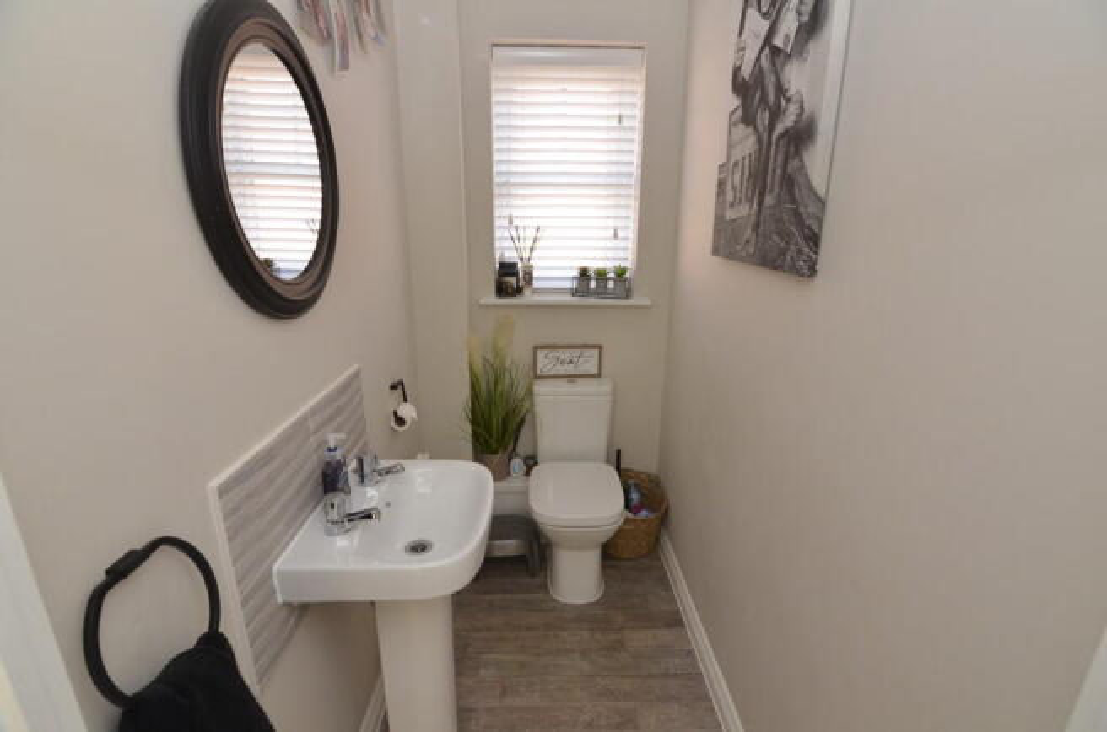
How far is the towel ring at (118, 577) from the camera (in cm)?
61.4
